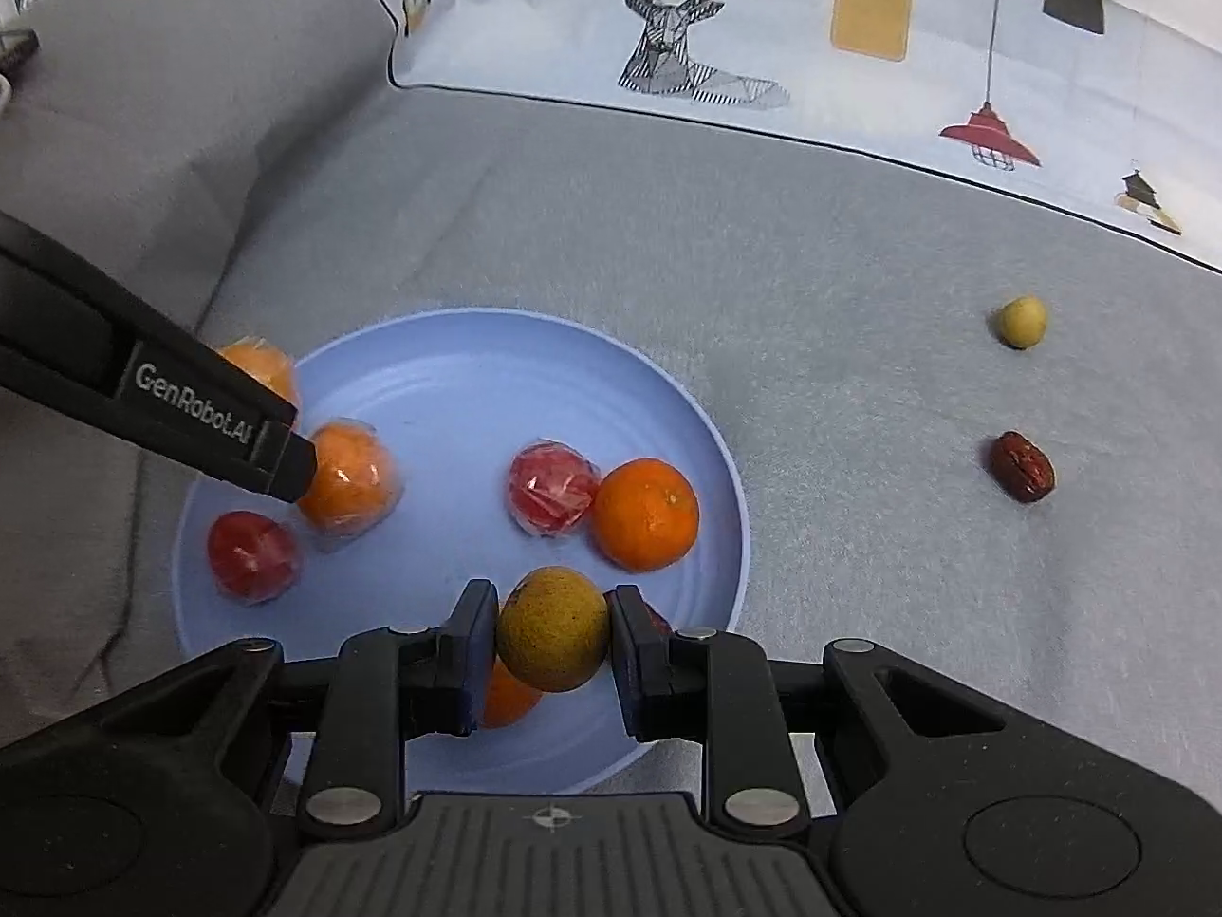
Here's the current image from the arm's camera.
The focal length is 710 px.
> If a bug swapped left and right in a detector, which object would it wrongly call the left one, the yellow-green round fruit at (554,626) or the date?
the date
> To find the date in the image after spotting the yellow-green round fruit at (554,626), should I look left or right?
right
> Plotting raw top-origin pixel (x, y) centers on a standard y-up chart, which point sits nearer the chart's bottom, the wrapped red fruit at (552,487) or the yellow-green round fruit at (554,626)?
the wrapped red fruit
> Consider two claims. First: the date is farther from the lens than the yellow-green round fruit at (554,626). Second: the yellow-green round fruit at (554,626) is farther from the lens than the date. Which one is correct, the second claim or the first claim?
the first claim
